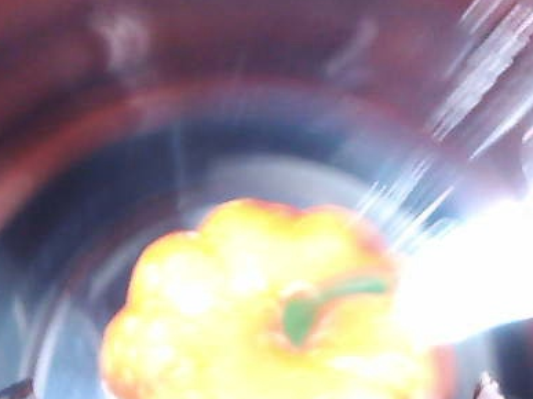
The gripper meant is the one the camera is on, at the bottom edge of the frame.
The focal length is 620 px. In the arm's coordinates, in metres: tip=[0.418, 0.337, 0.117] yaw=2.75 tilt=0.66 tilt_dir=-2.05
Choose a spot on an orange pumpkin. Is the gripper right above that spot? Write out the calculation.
Orange pumpkin: pixel (221, 322)
Where the gripper would land: (256, 397)
Error right in the image ~ -0.008 m
Error up in the image ~ 0.015 m
Image right, in the arm's axes = (cos(yaw), sin(yaw)) = (cos(2.75), sin(2.75)) = (-0.924, 0.382)
Image up, in the arm's axes = (-sin(yaw), cos(yaw)) = (-0.382, -0.924)
Move = error right * image right + error up * image up = -0.008 * (-0.924, 0.382) + 0.015 * (-0.382, -0.924) = (0.002, -0.017) m
Goal = tip + move = (0.418, 0.337) + (0.002, -0.017) = (0.420, 0.320) m
Distance to move = sqrt(0.002**2 + (-0.017)**2) = 0.017 m
Lined up (within 0.02 m)? 0.017 < 0.02, so yes
